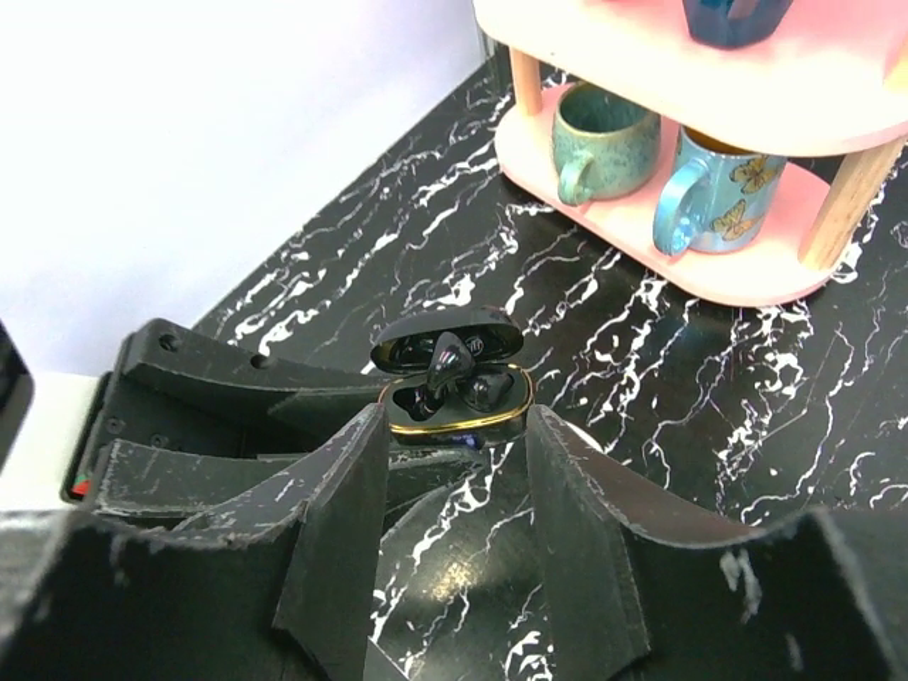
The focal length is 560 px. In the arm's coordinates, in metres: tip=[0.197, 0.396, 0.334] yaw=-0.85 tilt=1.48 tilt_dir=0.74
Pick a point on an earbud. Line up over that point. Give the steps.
Earbud: pixel (484, 390)
Where the gripper would land: (557, 613)
Error right in the picture ≈ 0.003 m
Error up in the picture ≈ 0.025 m
Picture right, in the arm's axes = (cos(yaw), sin(yaw)) = (cos(-0.85), sin(-0.85)) = (0.660, -0.751)
Picture up, in the arm's axes = (-sin(yaw), cos(yaw)) = (0.751, 0.660)
Move = error right × picture right + error up × picture up = 0.003 × (0.660, -0.751) + 0.025 × (0.751, 0.660) = (0.021, 0.014) m
Target = tip + move = (0.197, 0.396) + (0.021, 0.014) = (0.218, 0.410) m
Length of the move = √(0.021² + 0.014²) = 0.025 m
Already lined up (within 0.02 m)? 0.025 ≥ 0.02, so no
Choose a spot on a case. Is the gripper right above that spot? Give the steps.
Case: pixel (405, 346)
Where the gripper would land: (557, 613)
Error right in the picture ≈ -0.021 m
Error up in the picture ≈ 0.040 m
Picture right, in the arm's axes = (cos(yaw), sin(yaw)) = (cos(-0.85), sin(-0.85)) = (0.660, -0.751)
Picture up, in the arm's axes = (-sin(yaw), cos(yaw)) = (0.751, 0.660)
Move = error right × picture right + error up × picture up = -0.021 × (0.660, -0.751) + 0.040 × (0.751, 0.660) = (0.016, 0.042) m
Target = tip + move = (0.197, 0.396) + (0.016, 0.042) = (0.213, 0.438) m
Length of the move = √(0.016² + 0.042²) = 0.045 m
Lined up (within 0.02 m)? 0.045 ≥ 0.02, so no
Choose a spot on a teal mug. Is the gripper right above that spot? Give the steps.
Teal mug: pixel (622, 135)
Where the gripper would land: (557, 613)
Error right in the picture ≈ 0.107 m
Error up in the picture ≈ 0.363 m
Picture right, in the arm's axes = (cos(yaw), sin(yaw)) = (cos(-0.85), sin(-0.85)) = (0.660, -0.751)
Picture up, in the arm's axes = (-sin(yaw), cos(yaw)) = (0.751, 0.660)
Move = error right × picture right + error up × picture up = 0.107 × (0.660, -0.751) + 0.363 × (0.751, 0.660) = (0.343, 0.159) m
Target = tip + move = (0.197, 0.396) + (0.343, 0.159) = (0.540, 0.555) m
Length of the move = √(0.343² + 0.159²) = 0.378 m
Lined up (within 0.02 m)? 0.378 ≥ 0.02, so no
